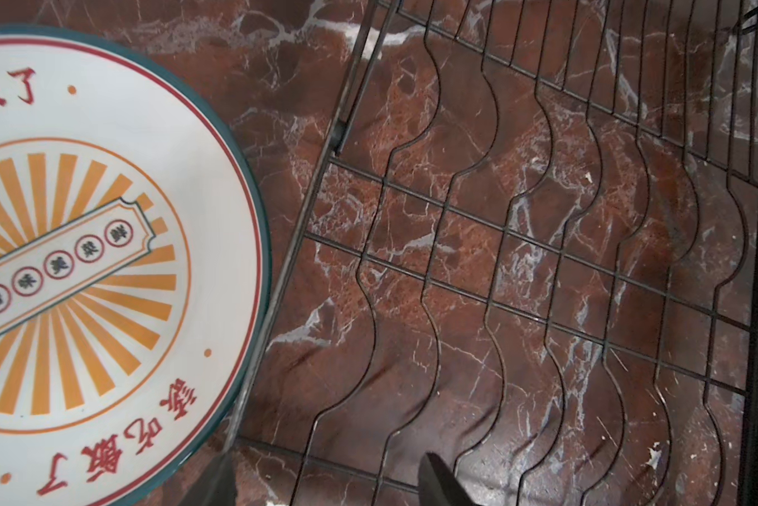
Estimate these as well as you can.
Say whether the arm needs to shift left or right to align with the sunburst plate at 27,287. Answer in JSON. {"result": "left"}
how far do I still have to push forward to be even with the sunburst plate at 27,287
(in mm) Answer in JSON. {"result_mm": 88}
